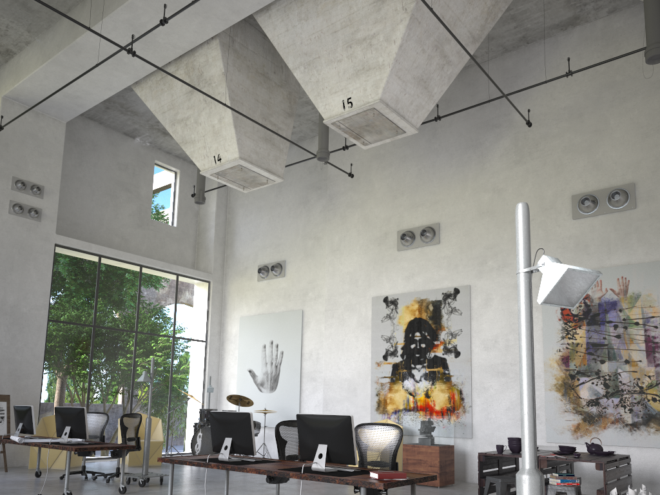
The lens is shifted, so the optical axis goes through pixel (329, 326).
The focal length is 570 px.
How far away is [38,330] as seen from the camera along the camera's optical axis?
1236 centimetres

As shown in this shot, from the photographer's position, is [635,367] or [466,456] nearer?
[635,367]

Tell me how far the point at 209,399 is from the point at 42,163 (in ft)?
22.8

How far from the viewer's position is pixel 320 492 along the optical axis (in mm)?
9131

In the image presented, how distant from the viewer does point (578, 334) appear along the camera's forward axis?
9.92 metres

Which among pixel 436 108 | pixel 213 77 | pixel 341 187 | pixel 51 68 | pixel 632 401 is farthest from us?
pixel 341 187

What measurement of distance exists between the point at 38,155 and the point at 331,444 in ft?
35.7

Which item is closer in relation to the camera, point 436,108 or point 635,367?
point 635,367

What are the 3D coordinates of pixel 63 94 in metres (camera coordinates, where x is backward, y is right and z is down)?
(-12.01, -5.65, -4.92)

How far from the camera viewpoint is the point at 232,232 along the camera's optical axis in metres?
16.8

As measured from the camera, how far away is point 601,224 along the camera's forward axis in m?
9.94

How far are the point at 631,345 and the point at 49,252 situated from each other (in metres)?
11.9

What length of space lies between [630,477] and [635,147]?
5.65m

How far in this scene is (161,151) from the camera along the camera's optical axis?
16244 mm

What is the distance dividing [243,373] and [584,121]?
1014 cm

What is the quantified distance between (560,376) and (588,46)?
6.13m

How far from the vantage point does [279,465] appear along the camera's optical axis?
6.09m

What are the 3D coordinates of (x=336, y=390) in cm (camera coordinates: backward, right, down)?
(-1306, 16, 148)

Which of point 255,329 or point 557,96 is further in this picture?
point 255,329

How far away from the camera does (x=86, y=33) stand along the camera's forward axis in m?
10.0

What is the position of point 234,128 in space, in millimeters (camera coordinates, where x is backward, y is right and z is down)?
(-10270, -1736, -3586)

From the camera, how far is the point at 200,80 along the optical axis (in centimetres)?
1056

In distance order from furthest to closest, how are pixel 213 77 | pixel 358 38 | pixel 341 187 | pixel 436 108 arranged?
pixel 341 187 > pixel 436 108 > pixel 213 77 > pixel 358 38
